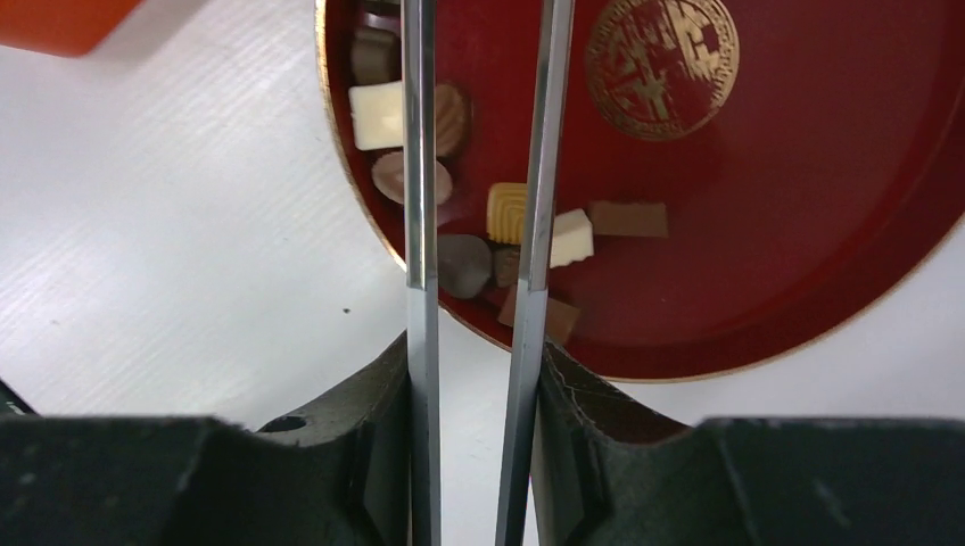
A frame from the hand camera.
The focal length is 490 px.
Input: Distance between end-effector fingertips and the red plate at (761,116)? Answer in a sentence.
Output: The gap from the gripper tips to the red plate is around 18.2 cm.
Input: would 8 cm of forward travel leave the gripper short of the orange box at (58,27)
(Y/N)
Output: Y
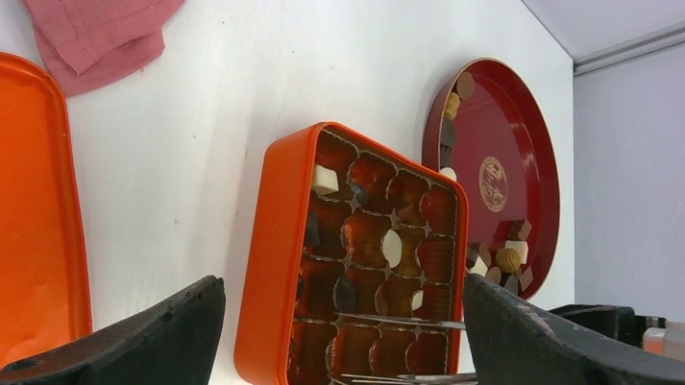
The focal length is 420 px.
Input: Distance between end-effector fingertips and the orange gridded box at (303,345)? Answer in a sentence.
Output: The gap from the gripper tips to the orange gridded box is around 15.3 cm.
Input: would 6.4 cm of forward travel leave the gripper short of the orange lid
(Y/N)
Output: N
